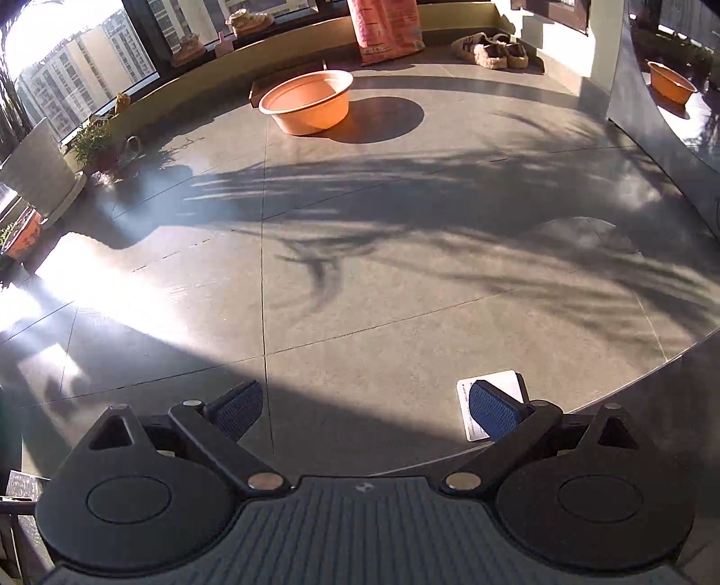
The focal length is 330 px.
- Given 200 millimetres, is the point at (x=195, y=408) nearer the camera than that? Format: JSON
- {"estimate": true}
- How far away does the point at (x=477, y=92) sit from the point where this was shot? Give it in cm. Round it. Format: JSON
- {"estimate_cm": 70}
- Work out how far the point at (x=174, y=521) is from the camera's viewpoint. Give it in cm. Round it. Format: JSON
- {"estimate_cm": 4}
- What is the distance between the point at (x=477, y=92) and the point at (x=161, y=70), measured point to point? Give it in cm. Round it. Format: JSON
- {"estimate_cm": 118}
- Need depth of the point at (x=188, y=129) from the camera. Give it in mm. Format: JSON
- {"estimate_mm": 935}
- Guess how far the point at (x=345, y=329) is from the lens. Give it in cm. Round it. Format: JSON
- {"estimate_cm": 43}
